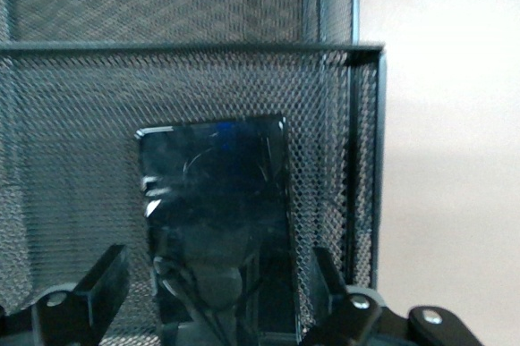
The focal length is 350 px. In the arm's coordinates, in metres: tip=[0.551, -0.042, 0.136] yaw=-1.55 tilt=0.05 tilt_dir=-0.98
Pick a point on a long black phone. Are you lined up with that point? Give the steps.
Long black phone: at (216, 212)
Going straight down, the gripper lands at: (221, 257)
Error right in the picture ≈ -0.002 m
Error up in the picture ≈ 0.022 m
Picture right, in the arm's axes = (cos(yaw), sin(yaw)) = (cos(-1.55), sin(-1.55)) = (0.021, -1.000)
Picture up, in the arm's axes = (-sin(yaw), cos(yaw)) = (1.000, 0.021)
Move = error right × picture right + error up × picture up = -0.002 × (0.021, -1.000) + 0.022 × (1.000, 0.021) = (0.022, 0.002) m
Goal = tip + move = (0.551, -0.042) + (0.022, 0.002) = (0.573, -0.040) m
Distance to move = √(0.022² + 0.002²) = 0.022 m
Lined up (within 0.02 m)? 0.022 ≥ 0.02, so no
